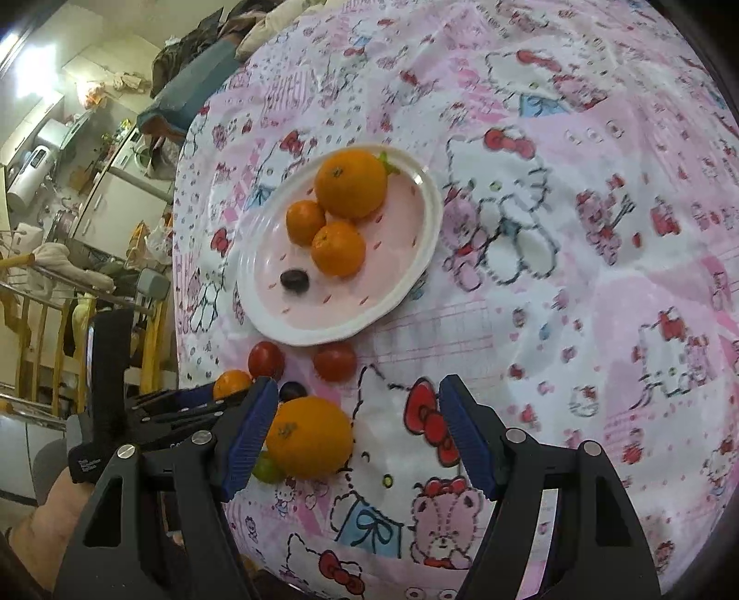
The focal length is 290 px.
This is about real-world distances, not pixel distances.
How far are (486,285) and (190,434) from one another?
20.7 centimetres

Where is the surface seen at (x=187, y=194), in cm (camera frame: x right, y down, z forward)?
(-30.1, -19.9, 40.9)

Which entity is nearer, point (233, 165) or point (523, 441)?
point (523, 441)

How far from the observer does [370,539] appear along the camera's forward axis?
14.4 centimetres

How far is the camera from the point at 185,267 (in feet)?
1.357

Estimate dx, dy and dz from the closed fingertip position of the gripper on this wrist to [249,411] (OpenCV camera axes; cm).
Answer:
(-3.9, -0.1, -4.1)

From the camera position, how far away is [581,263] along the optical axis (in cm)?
13.9

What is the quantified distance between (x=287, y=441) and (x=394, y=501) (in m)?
0.080

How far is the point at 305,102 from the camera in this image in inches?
14.29

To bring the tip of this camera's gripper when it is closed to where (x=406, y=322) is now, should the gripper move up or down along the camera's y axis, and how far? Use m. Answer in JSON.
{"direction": "up", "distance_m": 0.026}

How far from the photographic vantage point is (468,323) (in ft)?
0.537

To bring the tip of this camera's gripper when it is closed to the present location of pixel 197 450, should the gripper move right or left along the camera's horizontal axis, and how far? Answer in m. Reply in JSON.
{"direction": "left", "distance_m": 0.048}

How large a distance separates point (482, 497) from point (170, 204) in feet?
9.539

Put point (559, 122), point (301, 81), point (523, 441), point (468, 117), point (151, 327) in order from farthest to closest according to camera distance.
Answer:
point (151, 327)
point (301, 81)
point (468, 117)
point (559, 122)
point (523, 441)

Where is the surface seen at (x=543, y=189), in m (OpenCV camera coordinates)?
(0.128, -0.081, 0.155)

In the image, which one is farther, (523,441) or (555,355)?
(555,355)

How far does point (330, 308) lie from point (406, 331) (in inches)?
2.77

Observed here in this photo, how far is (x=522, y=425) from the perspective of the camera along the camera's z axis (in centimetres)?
12.7

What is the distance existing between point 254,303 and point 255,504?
188mm

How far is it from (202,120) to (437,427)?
58.2cm

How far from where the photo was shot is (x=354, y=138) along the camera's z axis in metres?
0.262

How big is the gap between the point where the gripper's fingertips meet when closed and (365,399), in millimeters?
72

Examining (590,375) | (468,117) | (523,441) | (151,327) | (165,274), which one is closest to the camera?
(523,441)

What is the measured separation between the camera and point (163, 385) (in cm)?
119.0

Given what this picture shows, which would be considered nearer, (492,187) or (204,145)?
(492,187)

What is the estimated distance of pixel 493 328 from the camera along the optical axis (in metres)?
0.153

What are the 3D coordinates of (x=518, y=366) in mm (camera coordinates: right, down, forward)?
(89, 33, 139)
